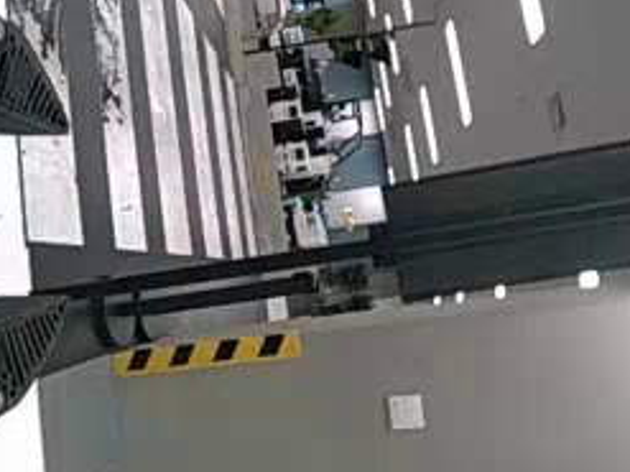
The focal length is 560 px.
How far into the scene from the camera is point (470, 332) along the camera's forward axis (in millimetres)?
2211

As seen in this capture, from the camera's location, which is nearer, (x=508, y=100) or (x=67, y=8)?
(x=67, y=8)

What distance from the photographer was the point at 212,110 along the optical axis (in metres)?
5.09

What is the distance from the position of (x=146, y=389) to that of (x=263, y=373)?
504 mm

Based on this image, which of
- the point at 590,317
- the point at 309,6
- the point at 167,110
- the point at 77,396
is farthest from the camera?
the point at 309,6

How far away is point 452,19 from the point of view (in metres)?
6.46

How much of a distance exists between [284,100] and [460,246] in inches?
300.20

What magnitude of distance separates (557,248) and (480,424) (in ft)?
2.97

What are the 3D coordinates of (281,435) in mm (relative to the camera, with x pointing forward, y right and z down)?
(2232, -140, 789)

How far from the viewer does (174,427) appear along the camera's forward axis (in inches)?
89.01

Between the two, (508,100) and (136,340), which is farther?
(508,100)

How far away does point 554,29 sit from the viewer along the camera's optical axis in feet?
13.25

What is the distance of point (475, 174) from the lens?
5.328 feet

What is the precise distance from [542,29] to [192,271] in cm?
370.7

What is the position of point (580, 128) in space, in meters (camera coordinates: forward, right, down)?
(3.935, 1.770, -0.731)

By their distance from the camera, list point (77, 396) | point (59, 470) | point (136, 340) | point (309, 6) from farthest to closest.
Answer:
1. point (309, 6)
2. point (136, 340)
3. point (77, 396)
4. point (59, 470)

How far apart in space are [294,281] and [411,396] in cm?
63.3

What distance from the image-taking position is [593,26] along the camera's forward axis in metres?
3.52

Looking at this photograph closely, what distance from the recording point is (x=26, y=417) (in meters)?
0.44

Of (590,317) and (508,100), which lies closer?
(590,317)

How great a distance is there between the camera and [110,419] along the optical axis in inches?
85.78

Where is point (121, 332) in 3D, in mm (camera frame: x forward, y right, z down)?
(2340, -844, 421)

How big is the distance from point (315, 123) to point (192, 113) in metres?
4.70
